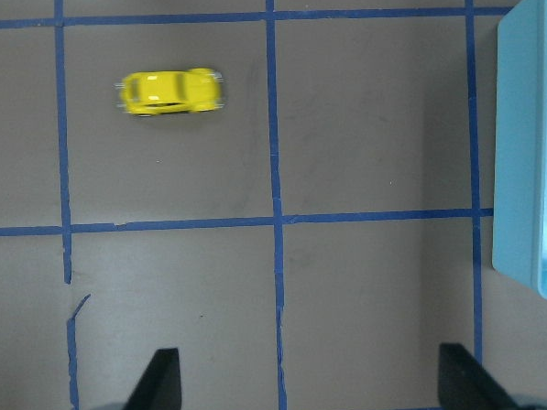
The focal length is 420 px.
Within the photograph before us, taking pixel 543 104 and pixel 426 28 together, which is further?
pixel 426 28

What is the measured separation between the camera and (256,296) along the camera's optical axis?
19.74 inches

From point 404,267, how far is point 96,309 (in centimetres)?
36.5

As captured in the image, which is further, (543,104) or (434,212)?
(434,212)

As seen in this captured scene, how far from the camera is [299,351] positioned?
19.89 inches

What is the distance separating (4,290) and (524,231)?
0.581 meters

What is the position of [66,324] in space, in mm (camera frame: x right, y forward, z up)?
(-241, 498, -139)

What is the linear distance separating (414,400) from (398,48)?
0.420m

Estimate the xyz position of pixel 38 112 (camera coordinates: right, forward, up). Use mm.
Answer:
(-269, 487, 107)

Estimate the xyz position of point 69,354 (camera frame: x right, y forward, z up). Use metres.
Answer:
(-0.239, 0.499, -0.175)

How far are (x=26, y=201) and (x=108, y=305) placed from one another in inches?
6.00

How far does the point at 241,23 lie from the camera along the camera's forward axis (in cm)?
48.9

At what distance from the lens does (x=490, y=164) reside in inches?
19.73

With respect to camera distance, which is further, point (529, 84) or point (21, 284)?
point (21, 284)

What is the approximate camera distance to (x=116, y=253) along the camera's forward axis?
1.627 ft

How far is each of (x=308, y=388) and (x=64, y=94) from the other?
17.59 inches

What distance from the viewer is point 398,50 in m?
0.493

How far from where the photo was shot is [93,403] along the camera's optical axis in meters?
0.502

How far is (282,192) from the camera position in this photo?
0.498 meters

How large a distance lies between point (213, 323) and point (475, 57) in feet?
1.453

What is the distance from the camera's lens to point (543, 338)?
0.511 metres
